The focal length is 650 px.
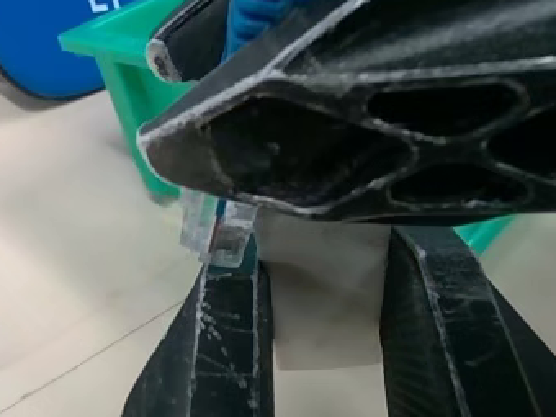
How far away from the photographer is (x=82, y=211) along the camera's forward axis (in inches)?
10.62

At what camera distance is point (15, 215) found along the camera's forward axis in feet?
0.911

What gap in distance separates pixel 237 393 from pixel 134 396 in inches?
0.41

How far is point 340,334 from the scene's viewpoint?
89 mm

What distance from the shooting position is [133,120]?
0.230m

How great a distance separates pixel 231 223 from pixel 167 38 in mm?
22

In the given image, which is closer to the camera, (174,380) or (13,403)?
(174,380)

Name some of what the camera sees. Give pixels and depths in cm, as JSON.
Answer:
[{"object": "tiny white plastic coupler", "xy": [316, 304], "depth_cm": 8.6}]

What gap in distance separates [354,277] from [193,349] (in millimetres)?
26

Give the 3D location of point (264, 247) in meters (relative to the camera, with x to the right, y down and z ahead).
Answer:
(-0.002, 0.005, 0.080)

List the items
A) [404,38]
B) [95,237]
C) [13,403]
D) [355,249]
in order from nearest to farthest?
1. [404,38]
2. [355,249]
3. [13,403]
4. [95,237]

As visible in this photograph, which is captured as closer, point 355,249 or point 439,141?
point 439,141

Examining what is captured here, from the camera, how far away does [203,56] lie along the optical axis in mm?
73

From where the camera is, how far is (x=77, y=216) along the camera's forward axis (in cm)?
26.7

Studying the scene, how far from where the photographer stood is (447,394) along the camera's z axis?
0.197 ft

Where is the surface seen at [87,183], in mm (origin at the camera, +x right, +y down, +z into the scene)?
(-85, -11, 288)

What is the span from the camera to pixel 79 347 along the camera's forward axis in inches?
7.89
